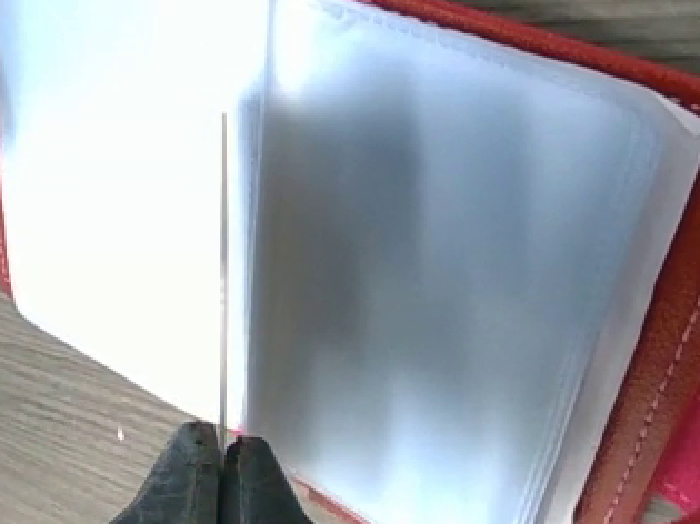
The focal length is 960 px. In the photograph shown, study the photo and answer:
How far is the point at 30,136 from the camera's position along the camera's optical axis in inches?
7.81

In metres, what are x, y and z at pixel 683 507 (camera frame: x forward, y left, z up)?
(0.144, -0.048, -0.036)

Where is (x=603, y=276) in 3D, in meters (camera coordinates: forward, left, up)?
(0.131, -0.033, -0.002)

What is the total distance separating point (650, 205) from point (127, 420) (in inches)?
6.09

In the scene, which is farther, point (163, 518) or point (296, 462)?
point (296, 462)

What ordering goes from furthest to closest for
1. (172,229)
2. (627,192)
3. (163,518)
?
(172,229)
(627,192)
(163,518)

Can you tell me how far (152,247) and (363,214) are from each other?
5.5 cm

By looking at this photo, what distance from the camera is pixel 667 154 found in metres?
0.121

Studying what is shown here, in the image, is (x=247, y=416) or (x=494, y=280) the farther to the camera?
(x=247, y=416)

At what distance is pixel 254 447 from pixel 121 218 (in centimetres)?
7.8

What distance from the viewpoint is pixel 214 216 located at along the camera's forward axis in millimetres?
174

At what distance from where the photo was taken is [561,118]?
0.127 meters

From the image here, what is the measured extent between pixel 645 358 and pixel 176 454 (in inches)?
2.55

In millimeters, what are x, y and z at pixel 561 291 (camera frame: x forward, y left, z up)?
(135, -28, -4)

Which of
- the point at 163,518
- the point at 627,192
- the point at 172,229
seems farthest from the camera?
the point at 172,229

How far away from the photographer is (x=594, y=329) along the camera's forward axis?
134 mm

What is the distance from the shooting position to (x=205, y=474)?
115 mm

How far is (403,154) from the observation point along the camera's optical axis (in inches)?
5.66

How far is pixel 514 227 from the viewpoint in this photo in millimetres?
136

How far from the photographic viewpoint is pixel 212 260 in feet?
0.587

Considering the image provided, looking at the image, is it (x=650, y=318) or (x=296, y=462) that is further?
(x=296, y=462)

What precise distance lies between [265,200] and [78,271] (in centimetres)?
6.2
